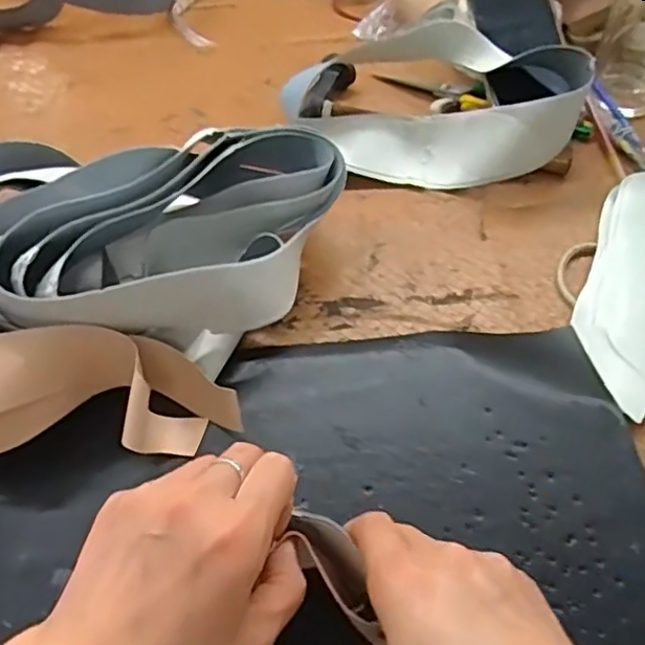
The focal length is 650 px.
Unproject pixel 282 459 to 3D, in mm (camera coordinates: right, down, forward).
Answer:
(-18, 61, 288)

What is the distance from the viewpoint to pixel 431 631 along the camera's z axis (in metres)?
0.234

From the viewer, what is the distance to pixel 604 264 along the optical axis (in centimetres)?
48.7

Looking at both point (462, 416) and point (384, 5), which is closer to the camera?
point (462, 416)

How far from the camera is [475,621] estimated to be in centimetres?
23.5

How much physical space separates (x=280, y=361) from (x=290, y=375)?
0.046 ft

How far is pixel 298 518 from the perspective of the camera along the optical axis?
12.20 inches

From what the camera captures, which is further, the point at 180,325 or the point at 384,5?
the point at 384,5

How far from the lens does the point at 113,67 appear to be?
0.664 metres

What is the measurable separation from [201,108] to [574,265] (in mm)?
371

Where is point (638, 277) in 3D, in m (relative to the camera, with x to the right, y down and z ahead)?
(0.232, -0.033, 0.478)

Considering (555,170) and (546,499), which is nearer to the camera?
(546,499)

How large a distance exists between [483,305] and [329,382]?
0.139m

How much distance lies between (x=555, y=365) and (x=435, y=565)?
22.3cm

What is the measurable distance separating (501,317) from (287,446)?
19.0 centimetres

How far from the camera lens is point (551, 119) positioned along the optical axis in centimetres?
50.3

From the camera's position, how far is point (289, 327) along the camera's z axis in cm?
47.6

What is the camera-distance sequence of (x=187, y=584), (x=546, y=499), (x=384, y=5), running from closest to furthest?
(x=187, y=584), (x=546, y=499), (x=384, y=5)

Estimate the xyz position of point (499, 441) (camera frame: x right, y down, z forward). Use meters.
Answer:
(0.110, 0.073, 0.402)

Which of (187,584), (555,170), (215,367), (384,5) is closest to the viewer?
(187,584)

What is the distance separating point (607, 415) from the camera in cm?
40.8

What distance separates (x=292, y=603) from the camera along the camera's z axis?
28.6cm

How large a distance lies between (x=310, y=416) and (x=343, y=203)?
20.1 cm
